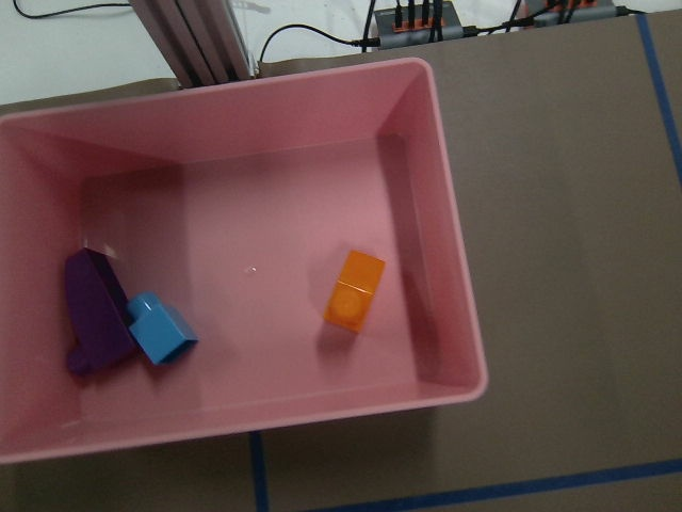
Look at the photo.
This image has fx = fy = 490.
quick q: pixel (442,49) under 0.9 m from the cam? yes
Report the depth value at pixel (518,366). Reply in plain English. Pixel (518,366) has a depth from the camera of 0.41 m.
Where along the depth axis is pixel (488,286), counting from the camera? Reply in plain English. Looking through the camera, pixel (488,286) is about 0.42 m away.
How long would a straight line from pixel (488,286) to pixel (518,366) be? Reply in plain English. The real-world distance between pixel (488,286) and pixel (518,366) is approximately 0.07 m.
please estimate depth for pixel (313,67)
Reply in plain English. In this image, the depth of pixel (313,67) is roughly 0.47 m.
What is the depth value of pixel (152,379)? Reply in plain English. The distance between the lens and pixel (152,379) is 0.41 m.
